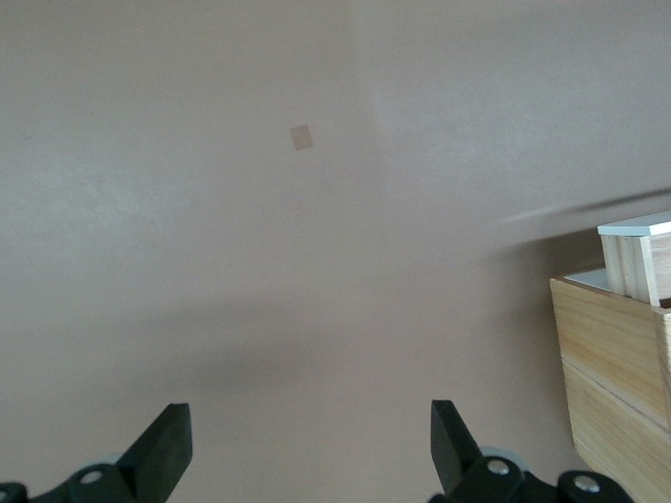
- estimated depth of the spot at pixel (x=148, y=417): 58.7 cm
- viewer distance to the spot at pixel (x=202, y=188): 54.7 cm
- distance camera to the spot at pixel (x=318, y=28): 51.9 cm
